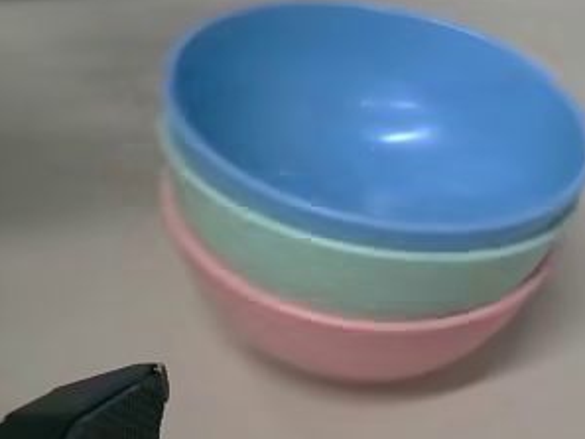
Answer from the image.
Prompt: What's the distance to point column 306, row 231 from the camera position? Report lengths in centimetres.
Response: 20.4

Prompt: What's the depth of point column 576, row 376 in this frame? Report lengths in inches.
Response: 10.5

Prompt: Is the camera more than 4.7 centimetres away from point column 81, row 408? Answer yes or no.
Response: Yes

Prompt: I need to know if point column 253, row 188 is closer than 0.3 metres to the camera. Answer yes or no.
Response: Yes

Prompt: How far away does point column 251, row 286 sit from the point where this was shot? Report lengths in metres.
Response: 0.222

